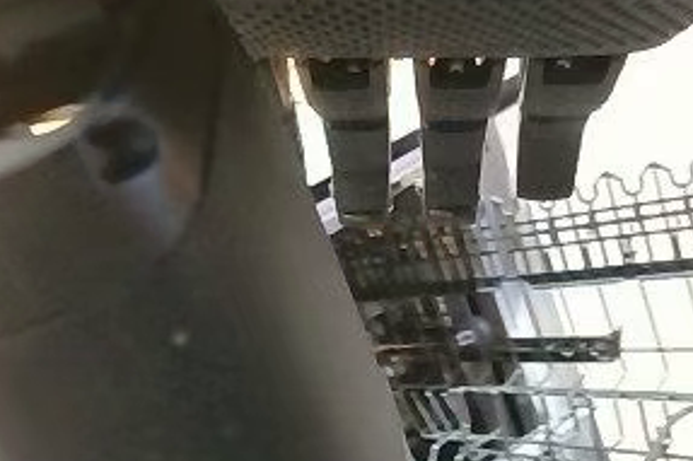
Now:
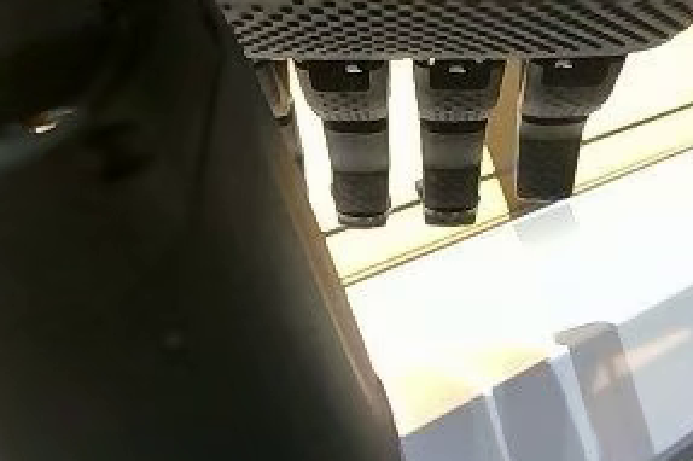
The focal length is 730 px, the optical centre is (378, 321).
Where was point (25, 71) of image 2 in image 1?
on the gripper
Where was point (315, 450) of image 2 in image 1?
on the gripper
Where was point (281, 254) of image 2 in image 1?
on the gripper
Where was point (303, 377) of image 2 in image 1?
on the gripper
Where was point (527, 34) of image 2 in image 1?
on the gripper
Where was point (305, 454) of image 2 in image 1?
on the gripper
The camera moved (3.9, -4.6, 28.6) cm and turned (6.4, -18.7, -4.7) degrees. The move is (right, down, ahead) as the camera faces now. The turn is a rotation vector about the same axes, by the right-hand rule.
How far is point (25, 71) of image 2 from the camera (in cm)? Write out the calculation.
In image 1: it moves with the camera, so can't triangulate
Depth by eye: about 4.8 cm
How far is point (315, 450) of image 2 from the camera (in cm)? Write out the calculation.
In image 1: it moves with the camera, so can't triangulate
Depth by eye: about 6.6 cm
